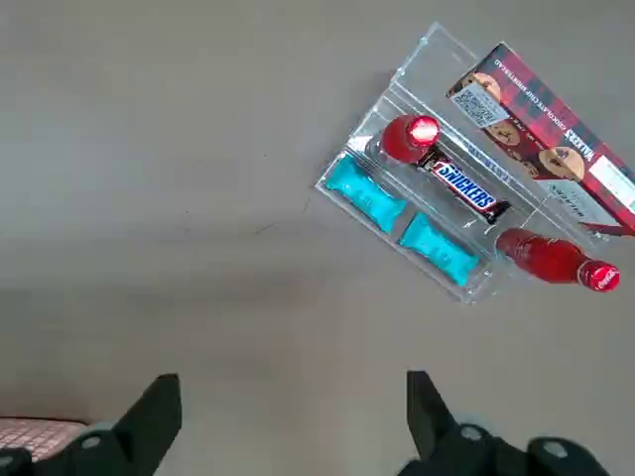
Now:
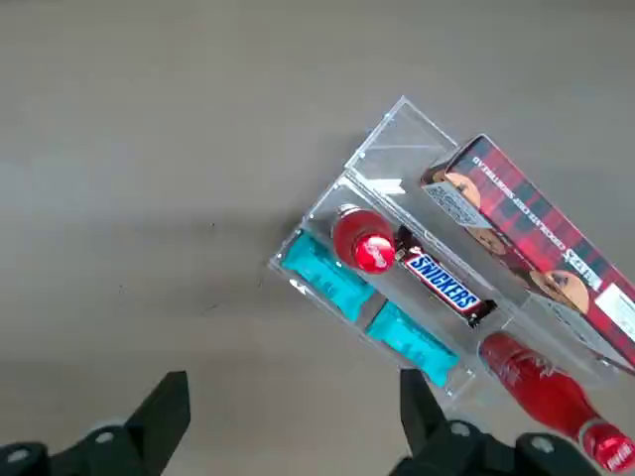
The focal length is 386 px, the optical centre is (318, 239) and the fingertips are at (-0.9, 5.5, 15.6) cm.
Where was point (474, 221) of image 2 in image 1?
[495, 116]
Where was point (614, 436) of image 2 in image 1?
[602, 266]
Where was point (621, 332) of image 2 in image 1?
[609, 193]
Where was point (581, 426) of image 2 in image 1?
[578, 268]
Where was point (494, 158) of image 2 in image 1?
[511, 60]
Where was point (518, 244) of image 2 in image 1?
[530, 127]
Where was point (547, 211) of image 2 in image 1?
[551, 100]
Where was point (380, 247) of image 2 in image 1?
[427, 134]
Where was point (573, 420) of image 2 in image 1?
[572, 267]
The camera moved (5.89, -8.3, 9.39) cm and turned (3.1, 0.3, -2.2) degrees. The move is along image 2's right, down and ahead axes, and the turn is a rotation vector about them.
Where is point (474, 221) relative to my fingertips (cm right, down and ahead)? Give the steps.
Match in image 1: (495, 116)
Lens distortion: small
Corrected for the turn = (495, 116) rotated by (-3.1, -0.3, 2.2) degrees = (494, 146)
Shift in y = 146 - 221 = -75 px
Pixels from centre = 146 - 239 = -93 px
Depth = (focal length · move down - pixels from centre · move ahead) / shift = (386 · (-8.3) - (-93) · 9.39) / (-75) = (-3203.8 - (-873.27)) / (-75) = -2330.53 / (-75) = 31.1 cm
Right of the camera = (x - centre x) · depth / focal length = (474 - 318) · 31.1 / 386 = 12.6 cm
Down from the camera = (y - centre y) · depth / focal length = (221 - 239) · 31.1 / 386 = -1.5 cm
From the fingertips = (right, down, depth) - fingertips = (12.6, -1.5, 31.1) - (-0.9, 5.5, 15.6) = (13.5, -7.0, 15.5) cm
Between the fingers? no
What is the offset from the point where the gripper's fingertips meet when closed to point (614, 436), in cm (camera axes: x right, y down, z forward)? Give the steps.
Match in image 1: (602, 266)
Lens distortion: small
Corrected for the turn = (602, 266) rotated by (-3.1, -0.3, 2.2) degrees = (599, 298)
Shift in y = 298 - 436 = -138 px
Pixels from centre = 298 - 239 = 59 px
Depth = (focal length · move down - pixels from centre · move ahead) / shift = (386 · (-8.3) - 59 · 9.39) / (-138) = (-3203.8 - 554.01) / (-138) = -3757.81 / (-138) = 27.2 cm
Right of the camera ≈ 21.0 cm
Down from the camera ≈ 14.0 cm
From the fingertips = (right, down, depth) - fingertips = (21.0, 14.0, 27.2) - (-0.9, 5.5, 15.6) = (21.9, 8.5, 11.6) cm
Between the fingers? no
